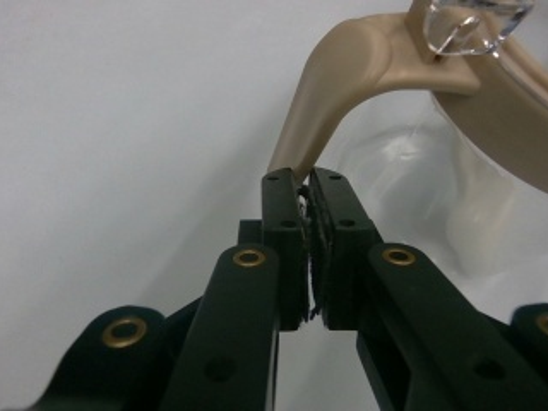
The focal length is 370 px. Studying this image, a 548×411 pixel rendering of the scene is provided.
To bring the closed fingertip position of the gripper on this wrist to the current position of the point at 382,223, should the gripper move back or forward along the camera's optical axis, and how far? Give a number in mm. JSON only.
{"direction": "forward", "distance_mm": 48}

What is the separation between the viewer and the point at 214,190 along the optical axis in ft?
0.499

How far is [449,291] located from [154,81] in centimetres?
15.4

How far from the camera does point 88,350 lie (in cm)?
5.7

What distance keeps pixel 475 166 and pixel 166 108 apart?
144 millimetres

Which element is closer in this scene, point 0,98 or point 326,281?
point 326,281

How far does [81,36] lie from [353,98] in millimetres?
150

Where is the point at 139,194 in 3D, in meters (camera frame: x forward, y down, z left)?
(0.147, -0.004, 0.053)

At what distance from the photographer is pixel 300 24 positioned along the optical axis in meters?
0.199

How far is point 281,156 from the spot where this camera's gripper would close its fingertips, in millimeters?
29

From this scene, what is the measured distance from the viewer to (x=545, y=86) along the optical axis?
0.270 feet

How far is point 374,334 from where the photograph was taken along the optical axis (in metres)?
0.076

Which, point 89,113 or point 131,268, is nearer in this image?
point 131,268

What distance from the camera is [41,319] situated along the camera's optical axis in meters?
0.124

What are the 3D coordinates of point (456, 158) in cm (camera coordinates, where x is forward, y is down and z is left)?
(17.5, -2.2, -8.6)

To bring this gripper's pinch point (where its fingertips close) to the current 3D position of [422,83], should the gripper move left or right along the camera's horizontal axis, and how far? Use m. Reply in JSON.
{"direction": "right", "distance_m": 0.030}

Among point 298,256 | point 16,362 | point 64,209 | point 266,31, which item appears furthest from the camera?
point 266,31

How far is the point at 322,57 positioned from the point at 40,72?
0.447ft

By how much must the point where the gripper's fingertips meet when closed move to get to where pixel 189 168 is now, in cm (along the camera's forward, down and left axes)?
(4.7, -1.1, 4.0)

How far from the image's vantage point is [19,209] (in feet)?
0.454

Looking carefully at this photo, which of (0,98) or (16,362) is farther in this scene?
(0,98)

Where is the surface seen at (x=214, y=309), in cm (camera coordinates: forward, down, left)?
(6.2, 1.7, 1.0)

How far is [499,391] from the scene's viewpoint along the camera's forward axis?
4.6cm

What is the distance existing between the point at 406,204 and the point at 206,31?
13.0cm

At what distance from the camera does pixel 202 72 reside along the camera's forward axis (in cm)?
17.7

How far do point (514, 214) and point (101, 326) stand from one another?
0.570 feet

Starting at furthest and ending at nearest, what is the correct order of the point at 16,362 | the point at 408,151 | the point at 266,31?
the point at 266,31 > the point at 408,151 > the point at 16,362
